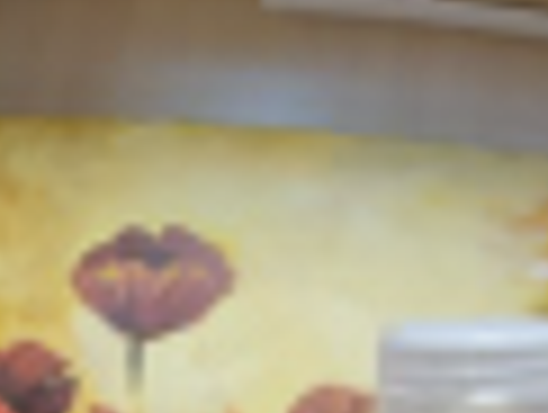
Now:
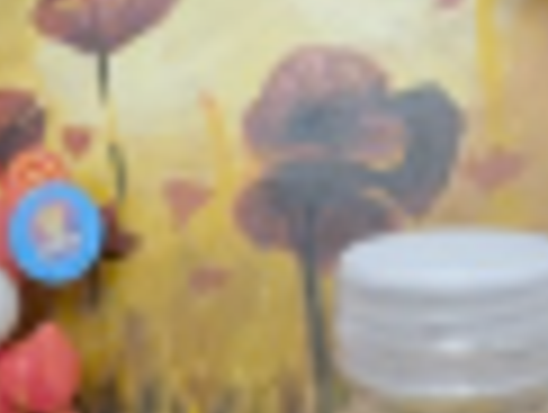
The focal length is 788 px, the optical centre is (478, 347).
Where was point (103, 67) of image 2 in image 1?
[135, 353]
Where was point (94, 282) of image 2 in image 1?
out of view
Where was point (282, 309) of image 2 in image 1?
out of view
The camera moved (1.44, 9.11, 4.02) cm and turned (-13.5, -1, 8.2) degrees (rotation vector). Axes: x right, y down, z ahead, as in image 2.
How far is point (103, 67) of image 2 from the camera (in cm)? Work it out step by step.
Match in image 1: (135, 353)
Lens distortion: too large to triangulate
Depth by eye ≈ 39.9 cm
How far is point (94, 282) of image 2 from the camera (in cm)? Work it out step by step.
Match in image 1: out of view, so can't triangulate
Depth by eye ≈ 40.8 cm
